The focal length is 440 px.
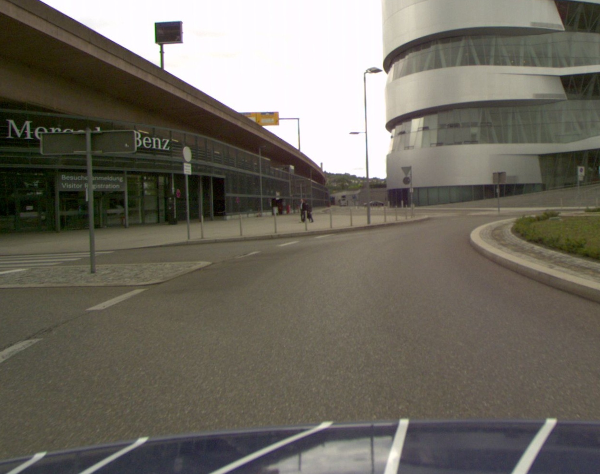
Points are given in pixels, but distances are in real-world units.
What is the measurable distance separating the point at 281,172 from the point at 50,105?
1369 inches

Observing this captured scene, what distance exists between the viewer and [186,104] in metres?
40.3

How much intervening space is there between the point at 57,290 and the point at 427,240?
10.2 metres

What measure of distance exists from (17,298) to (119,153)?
351 cm

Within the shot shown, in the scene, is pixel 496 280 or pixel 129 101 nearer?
pixel 496 280

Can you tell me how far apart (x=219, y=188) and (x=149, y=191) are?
41.0 feet

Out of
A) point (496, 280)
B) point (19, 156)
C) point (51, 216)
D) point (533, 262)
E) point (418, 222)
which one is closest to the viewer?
point (496, 280)

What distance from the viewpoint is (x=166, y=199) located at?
1633 inches

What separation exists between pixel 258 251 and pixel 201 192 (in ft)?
87.2

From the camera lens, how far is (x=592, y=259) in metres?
6.95

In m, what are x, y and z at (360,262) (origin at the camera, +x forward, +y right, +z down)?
(11.21, 1.63, 0.65)

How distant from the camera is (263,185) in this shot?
5276 centimetres

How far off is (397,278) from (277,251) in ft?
24.2

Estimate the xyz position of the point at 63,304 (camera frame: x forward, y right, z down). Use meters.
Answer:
(9.04, -3.94, 1.13)

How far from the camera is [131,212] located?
41.3 meters

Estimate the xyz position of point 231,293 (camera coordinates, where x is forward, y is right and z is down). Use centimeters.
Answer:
(871, -112, 102)

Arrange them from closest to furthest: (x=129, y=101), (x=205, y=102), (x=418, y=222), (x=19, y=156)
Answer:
(x=418, y=222)
(x=19, y=156)
(x=129, y=101)
(x=205, y=102)

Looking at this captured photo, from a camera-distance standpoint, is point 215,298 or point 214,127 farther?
point 214,127

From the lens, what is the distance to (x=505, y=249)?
10.2 m

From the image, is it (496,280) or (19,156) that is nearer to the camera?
(496,280)

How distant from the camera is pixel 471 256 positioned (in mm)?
10171

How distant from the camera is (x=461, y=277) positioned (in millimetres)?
7967

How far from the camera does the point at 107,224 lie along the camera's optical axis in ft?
118
